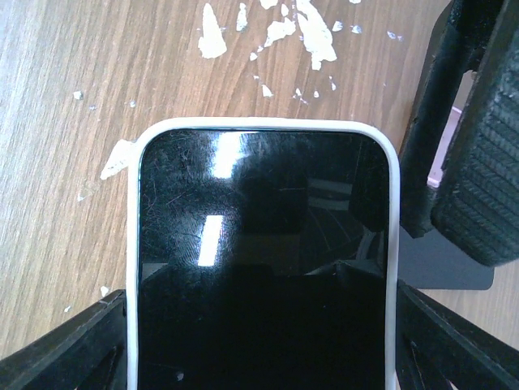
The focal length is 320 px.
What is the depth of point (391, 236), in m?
0.087
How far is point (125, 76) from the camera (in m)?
0.183
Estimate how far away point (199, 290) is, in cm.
8.5
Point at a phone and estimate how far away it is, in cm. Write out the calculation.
Pixel: (263, 218)
Edges: (128, 253), (396, 253)
Size in the image = 396 - 128 = 268 px
True size ~ 7.3 cm
Depth = focal length * true size / size in the image = 320 * 7.3 / 268 = 8.7 cm
